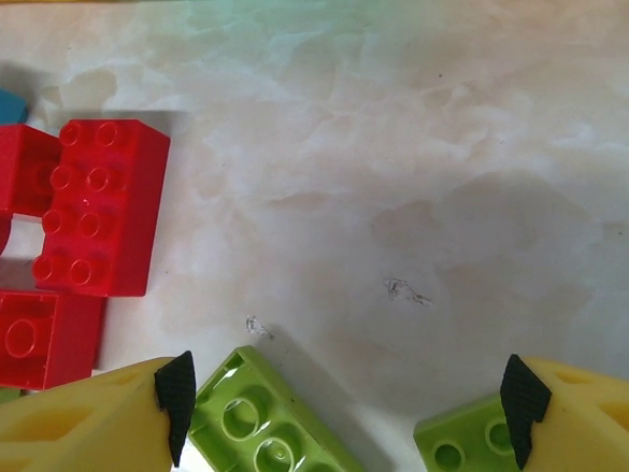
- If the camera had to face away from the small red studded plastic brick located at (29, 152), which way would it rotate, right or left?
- Right.
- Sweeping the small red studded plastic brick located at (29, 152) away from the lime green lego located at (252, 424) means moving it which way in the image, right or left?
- Left.
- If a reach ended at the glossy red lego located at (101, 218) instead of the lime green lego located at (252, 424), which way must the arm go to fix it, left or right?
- Right.
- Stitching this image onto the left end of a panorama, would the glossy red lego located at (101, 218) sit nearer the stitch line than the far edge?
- No.
